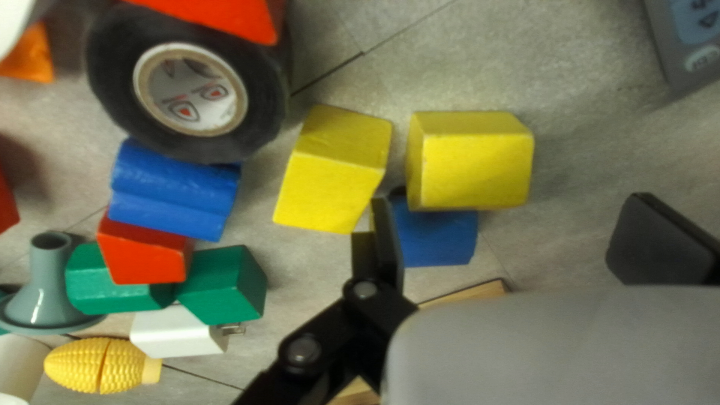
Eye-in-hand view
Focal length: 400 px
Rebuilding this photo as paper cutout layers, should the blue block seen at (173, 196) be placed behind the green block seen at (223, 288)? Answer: no
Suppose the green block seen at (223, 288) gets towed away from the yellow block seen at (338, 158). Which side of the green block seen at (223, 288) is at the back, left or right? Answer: right
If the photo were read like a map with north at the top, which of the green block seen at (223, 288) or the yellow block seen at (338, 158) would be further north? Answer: the yellow block
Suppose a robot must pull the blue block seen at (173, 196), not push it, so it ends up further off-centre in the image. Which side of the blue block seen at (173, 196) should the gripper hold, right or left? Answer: left
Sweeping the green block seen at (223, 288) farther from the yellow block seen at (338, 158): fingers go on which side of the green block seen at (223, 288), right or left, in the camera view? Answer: right
